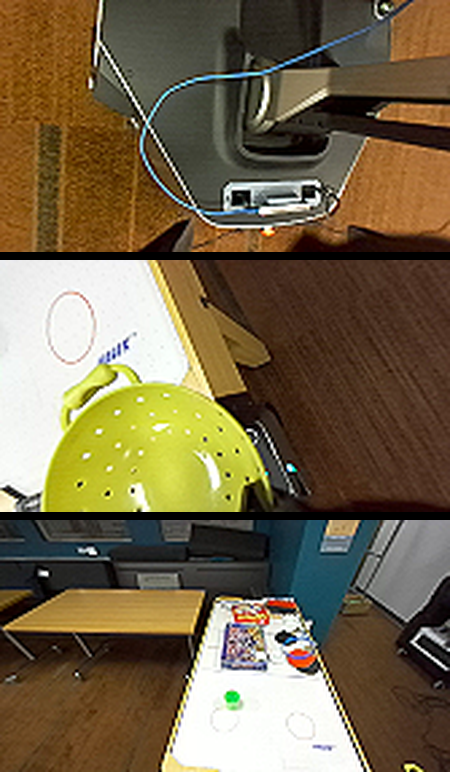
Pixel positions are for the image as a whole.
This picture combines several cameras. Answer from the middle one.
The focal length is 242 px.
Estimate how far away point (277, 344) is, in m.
1.01
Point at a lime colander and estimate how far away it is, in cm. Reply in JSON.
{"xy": [156, 454], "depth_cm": 17.3}
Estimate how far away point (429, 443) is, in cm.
82.7
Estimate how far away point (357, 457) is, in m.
0.92
